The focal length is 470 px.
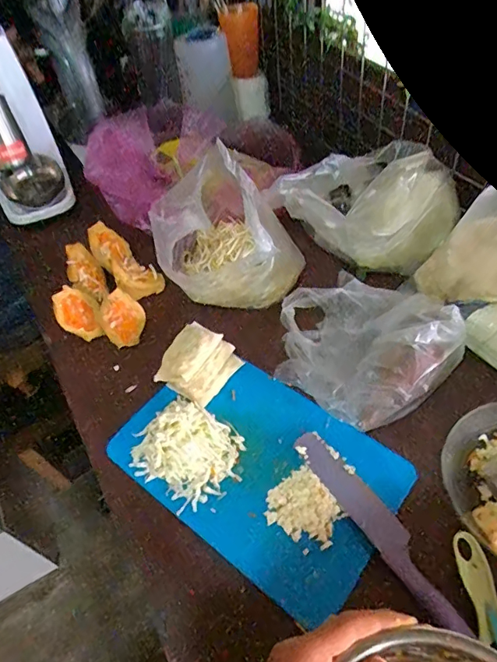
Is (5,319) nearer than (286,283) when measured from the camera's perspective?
No

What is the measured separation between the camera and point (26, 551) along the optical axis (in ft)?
3.703

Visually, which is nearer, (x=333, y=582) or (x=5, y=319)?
(x=333, y=582)

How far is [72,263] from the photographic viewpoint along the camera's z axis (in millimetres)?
658

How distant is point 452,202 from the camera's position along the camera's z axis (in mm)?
591

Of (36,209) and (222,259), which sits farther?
(36,209)

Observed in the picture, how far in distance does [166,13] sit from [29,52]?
248 mm

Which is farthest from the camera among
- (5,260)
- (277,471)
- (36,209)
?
(5,260)

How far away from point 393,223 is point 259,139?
53.0cm

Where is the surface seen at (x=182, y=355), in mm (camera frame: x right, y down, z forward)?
(-75, 28, 537)

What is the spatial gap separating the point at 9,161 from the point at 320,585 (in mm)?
715

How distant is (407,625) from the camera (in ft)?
1.040

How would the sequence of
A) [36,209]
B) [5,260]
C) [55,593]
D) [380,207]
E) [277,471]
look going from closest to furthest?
[277,471], [380,207], [36,209], [5,260], [55,593]

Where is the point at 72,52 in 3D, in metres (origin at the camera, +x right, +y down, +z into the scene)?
(-0.322, -0.508, 0.857)

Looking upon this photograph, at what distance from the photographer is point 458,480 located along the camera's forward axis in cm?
47.4

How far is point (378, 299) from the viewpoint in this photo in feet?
1.806

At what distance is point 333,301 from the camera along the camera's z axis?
0.554 metres

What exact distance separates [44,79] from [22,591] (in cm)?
124.3

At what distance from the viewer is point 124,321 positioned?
24.04 inches

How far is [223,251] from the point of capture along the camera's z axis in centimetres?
63.1

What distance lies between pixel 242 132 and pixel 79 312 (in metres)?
0.532

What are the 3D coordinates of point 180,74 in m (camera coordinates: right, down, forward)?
(-0.127, -0.478, 0.874)

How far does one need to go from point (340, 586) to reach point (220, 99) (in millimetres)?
824
